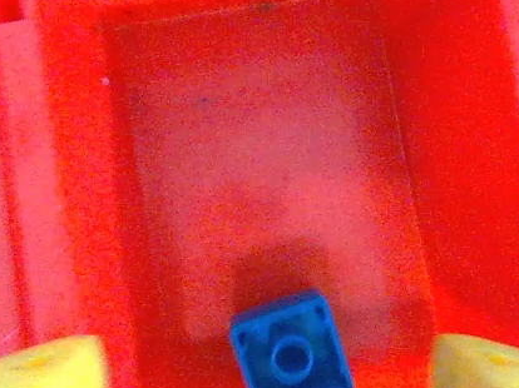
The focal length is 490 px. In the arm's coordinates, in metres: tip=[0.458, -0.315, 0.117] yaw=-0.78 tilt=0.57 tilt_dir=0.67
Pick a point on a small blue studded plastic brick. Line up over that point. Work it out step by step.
Small blue studded plastic brick: pixel (290, 356)
Where the gripper would land: (250, 308)
Error right in the picture ≈ 0.013 m
Error up in the picture ≈ -0.014 m
Picture right, in the arm's axes = (cos(yaw), sin(yaw)) = (cos(-0.78), sin(-0.78)) = (0.711, -0.703)
Picture up, in the arm's axes = (-sin(yaw), cos(yaw)) = (0.703, 0.711)
Move = error right · picture right + error up · picture up = 0.013 · (0.711, -0.703) + (-0.014) · (0.703, 0.711) = (-0.001, -0.019) m
Target = tip + move = (0.458, -0.315) + (-0.001, -0.019) = (0.457, -0.334) m
Distance to move = √((-0.001)² + (-0.019)²) = 0.019 m
Lined up before the move (within 0.02 m)? 0.019 < 0.02, so yes
